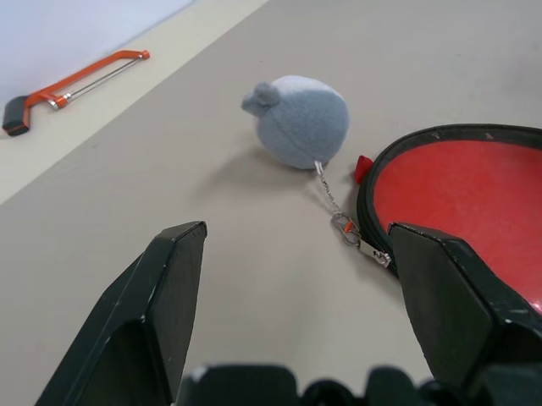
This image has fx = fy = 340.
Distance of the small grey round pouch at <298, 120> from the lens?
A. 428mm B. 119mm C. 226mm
C. 226mm
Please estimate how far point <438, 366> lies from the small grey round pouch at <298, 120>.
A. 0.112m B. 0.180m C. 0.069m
B. 0.180m
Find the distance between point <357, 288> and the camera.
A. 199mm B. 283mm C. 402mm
A. 199mm
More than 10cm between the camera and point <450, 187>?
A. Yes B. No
A. Yes
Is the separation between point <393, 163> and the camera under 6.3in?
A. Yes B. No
B. No
